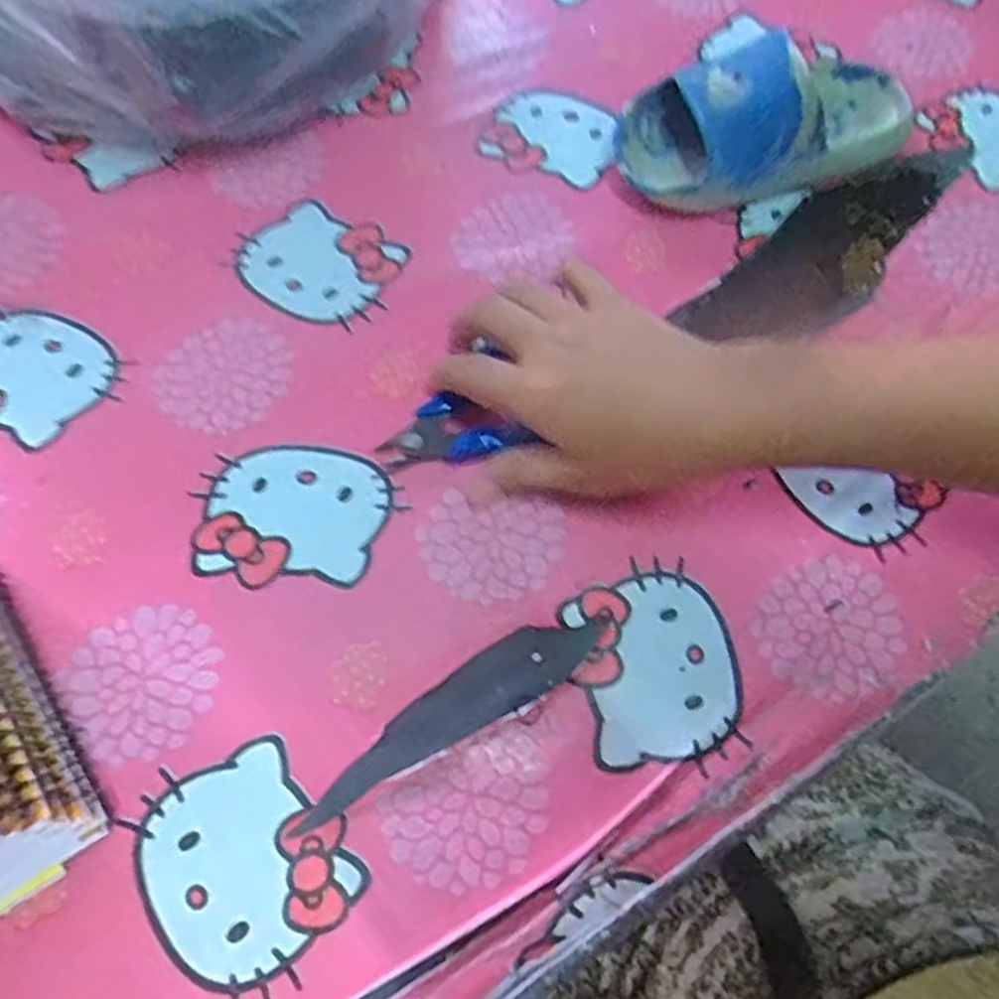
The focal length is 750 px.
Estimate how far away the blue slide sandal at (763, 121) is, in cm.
41.4
